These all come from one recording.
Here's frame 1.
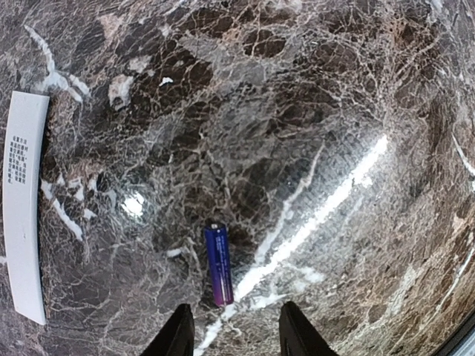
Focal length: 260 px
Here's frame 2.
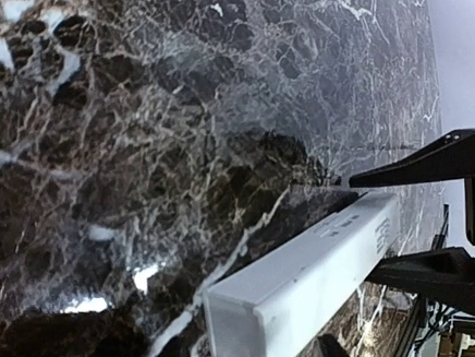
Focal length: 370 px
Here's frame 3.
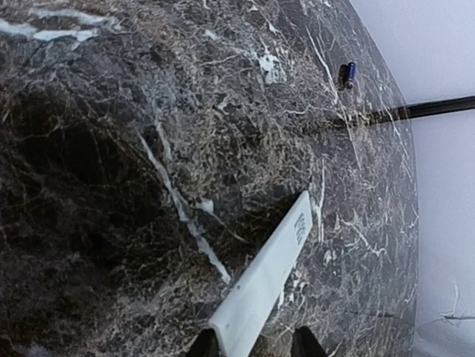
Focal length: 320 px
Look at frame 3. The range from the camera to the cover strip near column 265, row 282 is 13 cm.
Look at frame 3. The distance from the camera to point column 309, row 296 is 22 cm.
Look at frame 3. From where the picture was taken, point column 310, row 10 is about 28 cm away.
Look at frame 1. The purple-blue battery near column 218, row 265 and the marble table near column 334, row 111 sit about 9 cm from each other.
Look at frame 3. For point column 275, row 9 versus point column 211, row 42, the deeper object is point column 275, row 9.
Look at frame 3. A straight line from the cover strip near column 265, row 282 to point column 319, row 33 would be 26 cm long.
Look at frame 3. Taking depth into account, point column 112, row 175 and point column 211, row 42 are 9 cm apart.
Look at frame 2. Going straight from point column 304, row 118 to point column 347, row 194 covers 7 cm.
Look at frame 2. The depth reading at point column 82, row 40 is 8 cm.
